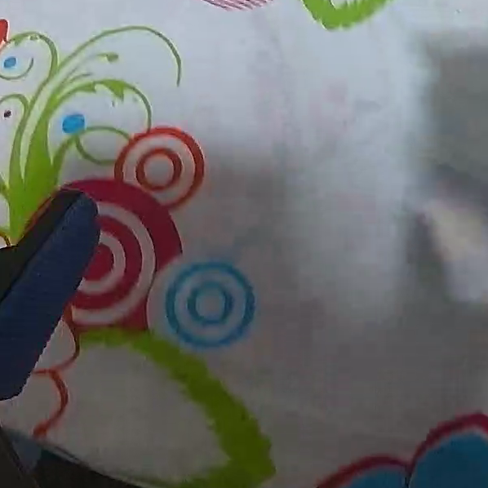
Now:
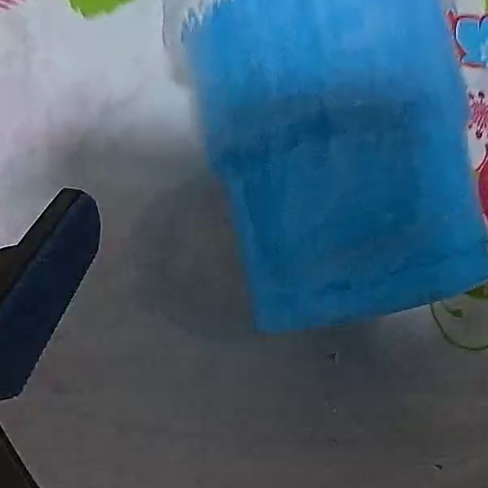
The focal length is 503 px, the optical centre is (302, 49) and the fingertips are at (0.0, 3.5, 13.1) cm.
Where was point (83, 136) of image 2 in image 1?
[345, 133]
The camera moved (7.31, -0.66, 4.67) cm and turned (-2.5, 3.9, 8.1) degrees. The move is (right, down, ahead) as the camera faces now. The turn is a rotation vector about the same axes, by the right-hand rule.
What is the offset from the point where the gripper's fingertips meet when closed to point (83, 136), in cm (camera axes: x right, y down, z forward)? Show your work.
In image 1: (345, 133)
Lens distortion: too large to triangulate
Estimated depth: about 14.0 cm
Right of the camera: about -6.6 cm
Down from the camera: about 2.6 cm
From the fingertips = (right, down, depth) - fingertips = (-6.6, 2.6, 14.0) - (0.0, 3.5, 13.1) = (-6.6, -0.9, 0.9) cm
Would closing now pinch that exact spot? no
